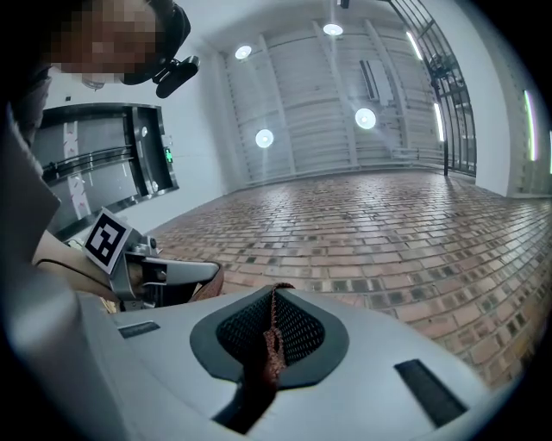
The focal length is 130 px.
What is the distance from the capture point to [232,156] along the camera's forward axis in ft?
13.423

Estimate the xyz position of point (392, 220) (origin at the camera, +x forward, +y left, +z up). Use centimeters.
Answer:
(62.7, -69.6, -0.8)

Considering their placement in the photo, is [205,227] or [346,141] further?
[346,141]

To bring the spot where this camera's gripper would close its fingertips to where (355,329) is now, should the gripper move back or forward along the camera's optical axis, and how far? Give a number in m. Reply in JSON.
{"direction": "back", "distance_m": 0.058}

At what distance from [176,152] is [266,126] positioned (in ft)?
9.484

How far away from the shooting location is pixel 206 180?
3.234m

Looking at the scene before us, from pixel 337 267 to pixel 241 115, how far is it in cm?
529.9

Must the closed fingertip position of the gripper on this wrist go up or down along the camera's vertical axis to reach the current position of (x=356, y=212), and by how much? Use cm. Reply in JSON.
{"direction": "up", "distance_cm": 9.8}

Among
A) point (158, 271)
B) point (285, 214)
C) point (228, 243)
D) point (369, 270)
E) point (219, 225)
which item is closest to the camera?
point (158, 271)

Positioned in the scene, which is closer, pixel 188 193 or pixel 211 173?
pixel 188 193

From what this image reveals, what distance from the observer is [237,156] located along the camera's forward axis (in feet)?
13.741

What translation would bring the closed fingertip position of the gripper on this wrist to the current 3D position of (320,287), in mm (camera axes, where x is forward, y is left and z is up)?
(277, -153, -171)

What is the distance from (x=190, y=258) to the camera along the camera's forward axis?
709 mm

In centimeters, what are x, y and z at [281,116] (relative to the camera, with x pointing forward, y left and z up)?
(355.9, -19.4, 328.6)

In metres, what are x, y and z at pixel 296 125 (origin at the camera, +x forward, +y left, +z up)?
(3.628, -0.663, 3.000)

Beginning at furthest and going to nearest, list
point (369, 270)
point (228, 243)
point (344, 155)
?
point (344, 155)
point (228, 243)
point (369, 270)

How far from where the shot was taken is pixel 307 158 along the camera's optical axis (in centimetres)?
397.1

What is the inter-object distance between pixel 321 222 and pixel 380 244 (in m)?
0.382

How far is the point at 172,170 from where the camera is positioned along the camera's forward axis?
7.463 ft

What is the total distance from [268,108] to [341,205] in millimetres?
4416

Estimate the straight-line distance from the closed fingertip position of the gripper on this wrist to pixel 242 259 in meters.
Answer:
0.554

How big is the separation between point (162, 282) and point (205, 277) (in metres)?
0.059

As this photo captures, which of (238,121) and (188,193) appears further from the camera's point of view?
(238,121)

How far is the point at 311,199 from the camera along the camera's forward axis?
1.355m

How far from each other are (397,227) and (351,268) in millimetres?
420

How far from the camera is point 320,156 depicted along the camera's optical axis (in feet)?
12.600

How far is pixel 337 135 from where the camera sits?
345.4 cm
